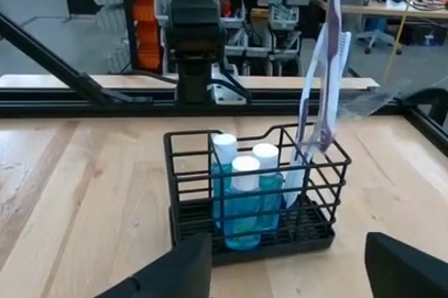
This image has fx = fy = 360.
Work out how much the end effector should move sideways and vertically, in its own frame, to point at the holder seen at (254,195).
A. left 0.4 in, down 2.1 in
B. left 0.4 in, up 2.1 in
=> A
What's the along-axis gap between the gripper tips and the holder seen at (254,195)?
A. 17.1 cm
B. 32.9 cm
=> A
